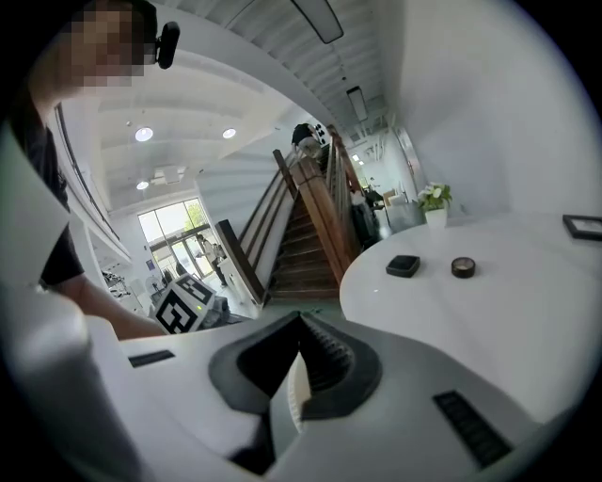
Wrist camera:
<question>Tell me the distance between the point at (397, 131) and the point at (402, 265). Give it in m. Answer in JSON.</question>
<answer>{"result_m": 3.72}</answer>
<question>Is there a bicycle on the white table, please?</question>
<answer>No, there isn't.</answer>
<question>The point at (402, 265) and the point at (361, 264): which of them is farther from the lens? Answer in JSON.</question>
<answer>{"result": "point at (361, 264)"}</answer>
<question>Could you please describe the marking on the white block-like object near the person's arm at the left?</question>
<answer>It has a black-and-white pattern of square shapes, like a printed marker code.</answer>
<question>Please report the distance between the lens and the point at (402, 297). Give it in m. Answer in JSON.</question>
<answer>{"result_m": 0.23}</answer>
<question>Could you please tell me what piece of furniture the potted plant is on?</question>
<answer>The white table.</answer>
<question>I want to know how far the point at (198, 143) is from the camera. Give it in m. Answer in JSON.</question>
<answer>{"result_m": 4.11}</answer>
